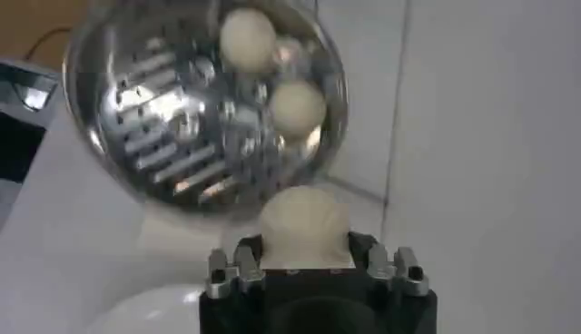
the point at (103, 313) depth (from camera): 40.2 cm
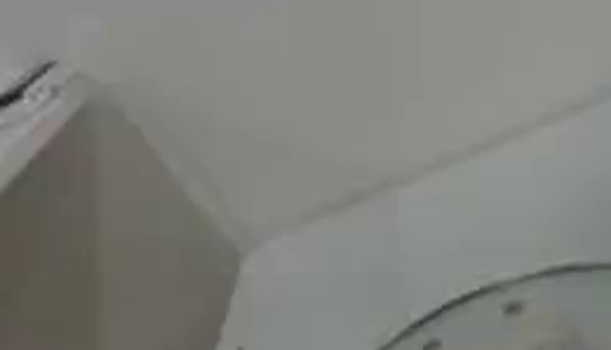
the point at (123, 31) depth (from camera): 67.5 cm
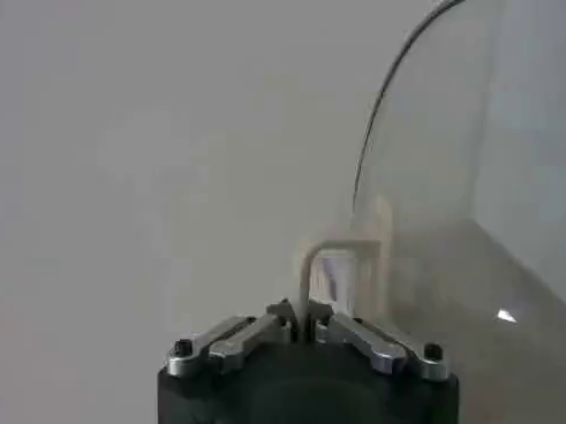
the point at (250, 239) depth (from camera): 59.7 cm
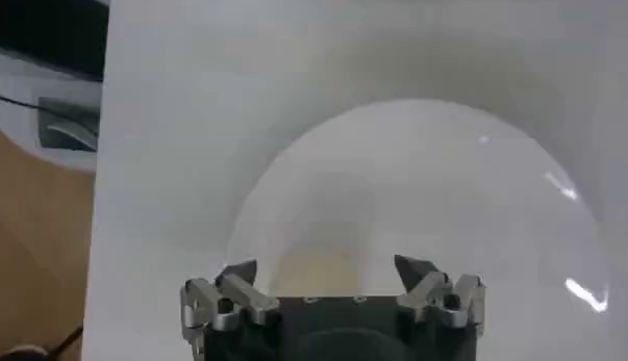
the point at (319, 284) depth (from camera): 29.0 cm
